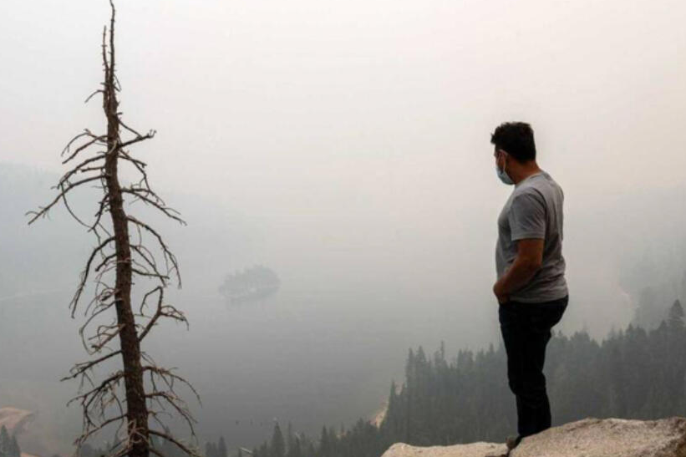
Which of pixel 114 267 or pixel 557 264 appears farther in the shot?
pixel 114 267

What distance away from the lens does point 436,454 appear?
8425 mm

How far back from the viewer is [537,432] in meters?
6.50

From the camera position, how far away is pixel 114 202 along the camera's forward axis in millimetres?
11441

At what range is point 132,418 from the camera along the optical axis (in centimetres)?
1152

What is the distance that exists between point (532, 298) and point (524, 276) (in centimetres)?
43

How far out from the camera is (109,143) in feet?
38.5

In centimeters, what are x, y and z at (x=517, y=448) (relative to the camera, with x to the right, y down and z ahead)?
(208, 262, 631)

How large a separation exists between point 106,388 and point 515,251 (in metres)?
9.25

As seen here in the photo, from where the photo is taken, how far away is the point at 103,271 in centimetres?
1100

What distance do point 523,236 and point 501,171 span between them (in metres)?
1.07

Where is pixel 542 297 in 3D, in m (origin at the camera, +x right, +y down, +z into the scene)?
(2.15, 0.76, 5.83)

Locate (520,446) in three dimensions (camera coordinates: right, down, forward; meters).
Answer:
(2.11, 2.61, 6.32)

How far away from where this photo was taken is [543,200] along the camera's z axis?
5.67m

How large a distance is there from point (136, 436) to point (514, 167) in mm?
9830

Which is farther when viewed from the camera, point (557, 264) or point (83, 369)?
point (83, 369)

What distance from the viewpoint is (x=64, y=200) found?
10917 mm

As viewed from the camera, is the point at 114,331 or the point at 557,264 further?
the point at 114,331

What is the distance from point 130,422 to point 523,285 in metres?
9.53

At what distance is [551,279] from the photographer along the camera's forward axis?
5.86 metres

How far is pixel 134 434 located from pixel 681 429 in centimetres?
1017
